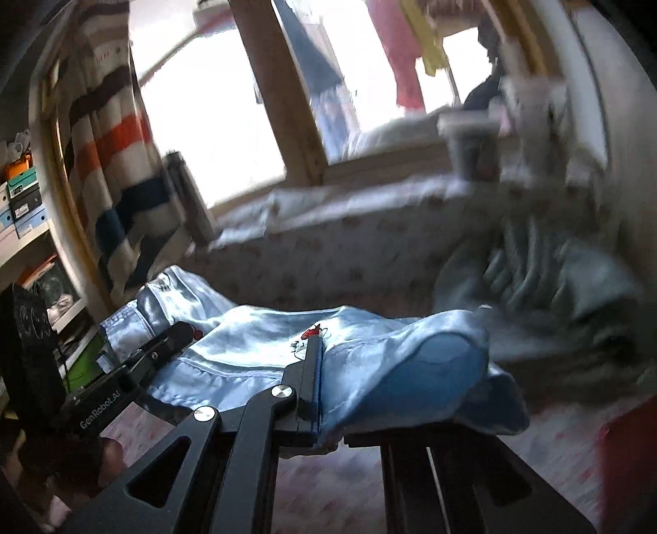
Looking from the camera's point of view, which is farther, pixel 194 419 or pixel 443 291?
pixel 443 291

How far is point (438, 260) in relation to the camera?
1.240 ft

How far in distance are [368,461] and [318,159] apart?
0.507m

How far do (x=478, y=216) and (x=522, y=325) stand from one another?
0.178 meters

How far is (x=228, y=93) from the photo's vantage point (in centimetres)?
68.1

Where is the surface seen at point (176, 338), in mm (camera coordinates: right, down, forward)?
(-107, 42, 151)

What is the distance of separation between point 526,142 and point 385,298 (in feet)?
1.121

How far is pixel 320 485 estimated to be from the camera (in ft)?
0.608

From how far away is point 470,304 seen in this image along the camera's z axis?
0.262m

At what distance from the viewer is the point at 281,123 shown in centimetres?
44.3

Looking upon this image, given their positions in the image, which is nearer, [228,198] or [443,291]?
[443,291]

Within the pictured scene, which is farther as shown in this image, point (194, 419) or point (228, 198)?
point (228, 198)

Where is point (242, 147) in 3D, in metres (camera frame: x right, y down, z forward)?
(-0.312, -0.467, 0.786)

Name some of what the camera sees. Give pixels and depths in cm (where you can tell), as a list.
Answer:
- grey knitted garment (534, 296): 20.0 cm
- pants (255, 341): 14.7 cm
- striped curtain (119, 136)

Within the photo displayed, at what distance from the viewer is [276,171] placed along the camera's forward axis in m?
0.554

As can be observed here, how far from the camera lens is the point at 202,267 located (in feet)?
1.614

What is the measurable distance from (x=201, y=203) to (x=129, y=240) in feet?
0.609

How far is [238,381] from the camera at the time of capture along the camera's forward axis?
0.393 feet
